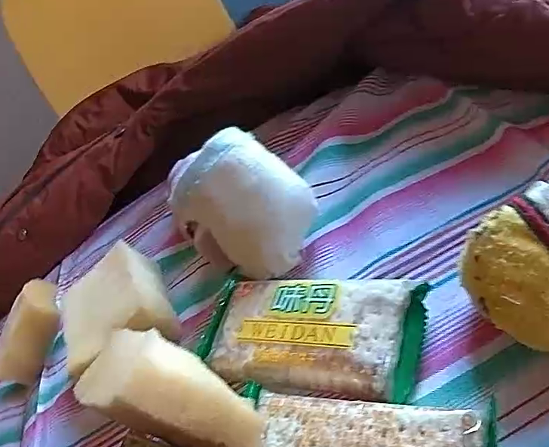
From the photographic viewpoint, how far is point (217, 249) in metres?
0.27

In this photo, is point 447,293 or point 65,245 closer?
point 447,293

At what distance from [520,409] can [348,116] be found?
0.23 meters

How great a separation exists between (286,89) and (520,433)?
12.13 inches

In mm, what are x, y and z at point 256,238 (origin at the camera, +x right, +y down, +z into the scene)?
(-9, 8, 236)

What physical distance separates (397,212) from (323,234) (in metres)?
0.04

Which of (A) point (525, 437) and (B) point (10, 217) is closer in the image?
(A) point (525, 437)

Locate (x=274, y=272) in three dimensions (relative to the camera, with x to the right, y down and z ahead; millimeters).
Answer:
(0, 25, 241)

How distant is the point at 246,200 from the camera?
0.769 feet

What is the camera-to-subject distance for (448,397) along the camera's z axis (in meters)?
0.16

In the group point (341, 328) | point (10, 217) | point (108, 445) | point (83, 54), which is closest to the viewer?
point (341, 328)

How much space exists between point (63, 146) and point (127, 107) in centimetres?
8.1

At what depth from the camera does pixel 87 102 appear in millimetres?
506

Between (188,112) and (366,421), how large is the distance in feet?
0.97

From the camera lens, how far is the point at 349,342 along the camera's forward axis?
0.607 feet

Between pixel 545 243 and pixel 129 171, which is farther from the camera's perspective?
pixel 129 171

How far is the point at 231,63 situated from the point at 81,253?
20.4 cm

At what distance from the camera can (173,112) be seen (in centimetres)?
37.6

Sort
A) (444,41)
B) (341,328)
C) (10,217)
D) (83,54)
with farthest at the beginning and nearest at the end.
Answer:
(83,54), (10,217), (444,41), (341,328)

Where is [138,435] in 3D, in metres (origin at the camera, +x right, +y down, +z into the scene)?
(-0.064, 0.089, 0.185)

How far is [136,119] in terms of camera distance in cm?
38.9

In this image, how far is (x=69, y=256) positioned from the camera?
0.41 metres

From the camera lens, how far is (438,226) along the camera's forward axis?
22.8 centimetres
